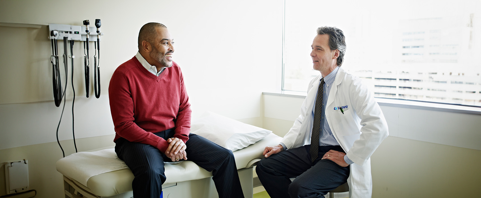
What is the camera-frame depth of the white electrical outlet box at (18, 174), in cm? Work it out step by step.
Edges: (16, 161), (16, 192)
Real span parallel to the image plane ≈ 20.2 cm
Apparent span = 192 - 161 = 31 px
Focal length ≈ 300 px
Distance = focal length × real span / apparent span = 300 × 20.2 / 31 = 195.5 cm
